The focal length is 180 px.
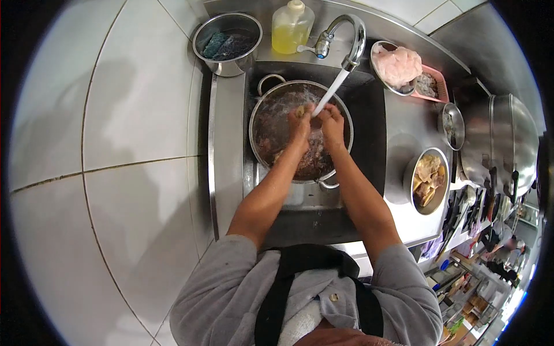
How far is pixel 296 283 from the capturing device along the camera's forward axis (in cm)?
21.3

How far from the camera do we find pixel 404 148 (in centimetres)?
45.4

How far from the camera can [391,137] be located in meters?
0.447

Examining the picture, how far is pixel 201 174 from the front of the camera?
0.488 metres

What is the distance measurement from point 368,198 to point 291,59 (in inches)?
16.69

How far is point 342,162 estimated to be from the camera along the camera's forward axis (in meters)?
0.384

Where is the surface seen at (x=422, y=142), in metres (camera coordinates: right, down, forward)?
(0.492, -0.113, 0.459)

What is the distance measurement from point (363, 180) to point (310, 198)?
1.414 feet

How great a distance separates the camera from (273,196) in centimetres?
39.1

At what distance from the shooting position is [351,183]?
35.8cm

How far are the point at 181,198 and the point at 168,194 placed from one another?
5.7 cm

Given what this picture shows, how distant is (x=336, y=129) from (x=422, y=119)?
0.379 m

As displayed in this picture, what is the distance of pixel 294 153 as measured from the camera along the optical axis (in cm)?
41.9

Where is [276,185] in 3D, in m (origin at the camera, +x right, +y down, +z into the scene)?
(-0.010, 0.024, 0.396)

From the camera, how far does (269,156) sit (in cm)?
60.5

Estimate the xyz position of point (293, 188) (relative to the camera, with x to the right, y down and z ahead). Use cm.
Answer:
(5.3, 5.6, 75.5)
